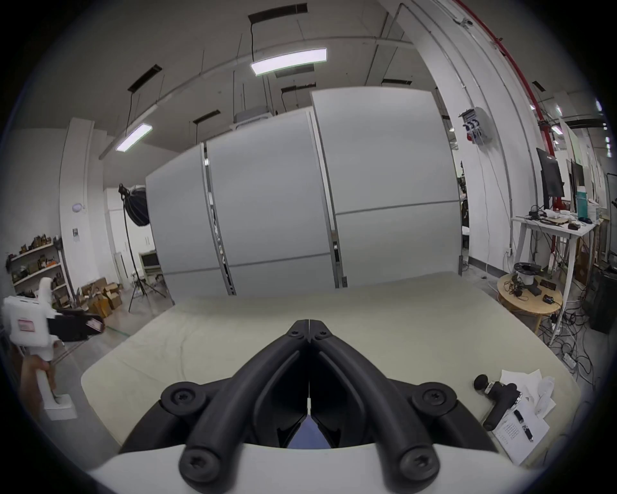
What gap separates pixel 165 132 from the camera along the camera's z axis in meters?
5.035

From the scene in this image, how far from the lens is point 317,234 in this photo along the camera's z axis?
57.06 inches

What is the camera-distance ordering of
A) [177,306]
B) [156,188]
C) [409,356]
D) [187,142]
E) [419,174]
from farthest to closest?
[187,142] → [156,188] → [419,174] → [177,306] → [409,356]

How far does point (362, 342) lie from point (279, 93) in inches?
295.19

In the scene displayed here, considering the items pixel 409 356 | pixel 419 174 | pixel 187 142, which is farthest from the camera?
pixel 187 142

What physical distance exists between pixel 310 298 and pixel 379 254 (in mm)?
727

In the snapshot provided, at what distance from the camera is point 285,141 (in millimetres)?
1321

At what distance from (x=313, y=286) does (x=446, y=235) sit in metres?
1.285

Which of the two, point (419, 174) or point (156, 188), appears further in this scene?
point (156, 188)

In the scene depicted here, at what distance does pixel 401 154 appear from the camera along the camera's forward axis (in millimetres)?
1237

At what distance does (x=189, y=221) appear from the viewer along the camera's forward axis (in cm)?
153.6

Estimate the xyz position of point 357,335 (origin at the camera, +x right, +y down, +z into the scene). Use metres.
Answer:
(0.192, 0.341, 0.642)

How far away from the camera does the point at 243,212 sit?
147.3cm

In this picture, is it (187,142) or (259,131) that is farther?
(187,142)

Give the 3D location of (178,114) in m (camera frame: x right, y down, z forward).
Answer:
(-4.768, -4.848, 4.370)

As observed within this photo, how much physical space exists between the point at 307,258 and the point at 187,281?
52.63 inches

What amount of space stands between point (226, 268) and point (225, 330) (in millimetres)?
916

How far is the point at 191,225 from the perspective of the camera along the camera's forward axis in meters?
1.542

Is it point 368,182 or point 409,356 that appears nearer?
point 409,356

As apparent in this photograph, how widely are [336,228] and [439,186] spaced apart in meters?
0.991

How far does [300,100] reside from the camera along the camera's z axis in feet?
18.755

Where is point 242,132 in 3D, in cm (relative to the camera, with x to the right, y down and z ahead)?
(-57.5, -101.0, 133.1)

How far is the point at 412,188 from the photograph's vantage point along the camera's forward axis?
1284 millimetres
